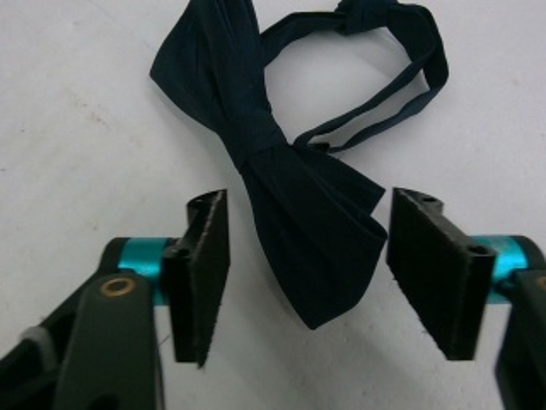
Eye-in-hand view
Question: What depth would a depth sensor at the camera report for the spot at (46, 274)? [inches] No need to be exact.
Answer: 5

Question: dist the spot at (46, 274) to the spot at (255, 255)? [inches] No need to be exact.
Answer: 3

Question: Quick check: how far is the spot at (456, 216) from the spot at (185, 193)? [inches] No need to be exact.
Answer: 4

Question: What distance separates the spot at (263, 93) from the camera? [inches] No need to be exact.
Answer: 4

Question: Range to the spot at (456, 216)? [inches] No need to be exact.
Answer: 5

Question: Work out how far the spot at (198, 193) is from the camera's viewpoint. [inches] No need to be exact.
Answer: 5

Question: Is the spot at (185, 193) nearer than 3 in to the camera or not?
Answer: No

